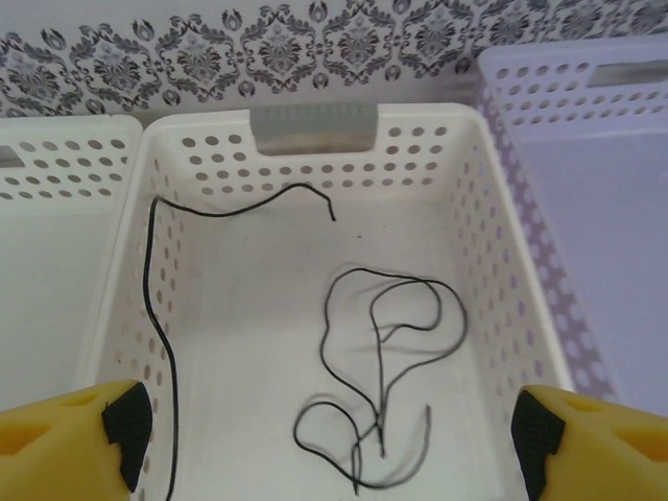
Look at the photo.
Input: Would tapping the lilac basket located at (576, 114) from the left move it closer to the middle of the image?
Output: No.
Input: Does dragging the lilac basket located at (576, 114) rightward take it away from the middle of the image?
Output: Yes.
